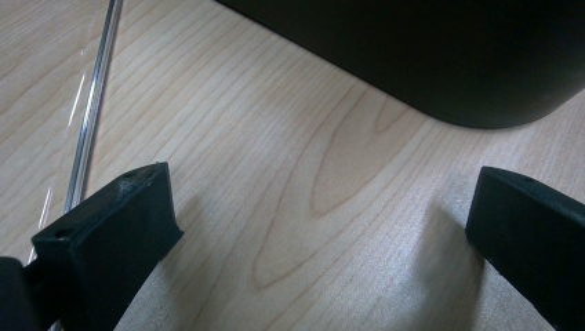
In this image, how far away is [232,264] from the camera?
0.090 meters

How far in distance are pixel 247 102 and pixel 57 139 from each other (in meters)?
0.070

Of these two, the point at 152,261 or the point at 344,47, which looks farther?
the point at 344,47

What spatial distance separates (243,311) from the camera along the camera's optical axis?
0.279 feet

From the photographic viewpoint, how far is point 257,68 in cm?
12.3

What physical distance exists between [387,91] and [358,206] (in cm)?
4.8

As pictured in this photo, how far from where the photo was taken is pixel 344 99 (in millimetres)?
116

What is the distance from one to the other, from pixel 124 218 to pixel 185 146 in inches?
1.87

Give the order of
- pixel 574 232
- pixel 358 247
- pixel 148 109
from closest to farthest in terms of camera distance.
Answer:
pixel 574 232 < pixel 358 247 < pixel 148 109

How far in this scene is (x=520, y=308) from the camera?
3.38 inches

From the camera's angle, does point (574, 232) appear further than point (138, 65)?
No

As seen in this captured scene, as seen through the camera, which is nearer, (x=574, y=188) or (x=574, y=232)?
(x=574, y=232)

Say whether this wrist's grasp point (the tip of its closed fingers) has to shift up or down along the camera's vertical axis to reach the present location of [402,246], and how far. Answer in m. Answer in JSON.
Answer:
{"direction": "down", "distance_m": 0.019}

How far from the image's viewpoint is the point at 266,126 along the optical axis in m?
0.111

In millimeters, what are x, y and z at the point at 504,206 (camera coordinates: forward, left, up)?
(71, -51, -10)

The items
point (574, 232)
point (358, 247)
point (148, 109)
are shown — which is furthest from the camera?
point (148, 109)

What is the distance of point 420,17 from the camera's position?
85mm

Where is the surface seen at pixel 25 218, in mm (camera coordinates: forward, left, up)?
(95, 85, -17)

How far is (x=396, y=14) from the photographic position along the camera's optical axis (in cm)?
8.9

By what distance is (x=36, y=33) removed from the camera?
0.130 metres

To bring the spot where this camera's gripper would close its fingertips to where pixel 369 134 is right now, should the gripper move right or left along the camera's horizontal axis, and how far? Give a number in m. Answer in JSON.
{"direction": "right", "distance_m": 0.018}

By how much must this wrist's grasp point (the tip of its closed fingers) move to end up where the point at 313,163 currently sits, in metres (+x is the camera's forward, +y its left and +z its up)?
(-0.008, 0.003, 0.007)

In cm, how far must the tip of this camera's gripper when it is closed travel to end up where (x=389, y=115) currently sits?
3.7

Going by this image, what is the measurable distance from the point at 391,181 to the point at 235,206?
0.053 m

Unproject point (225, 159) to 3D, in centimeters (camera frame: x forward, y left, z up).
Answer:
(10.5, 2.3, 0.2)

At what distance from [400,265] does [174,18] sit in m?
0.137

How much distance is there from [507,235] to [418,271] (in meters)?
0.028
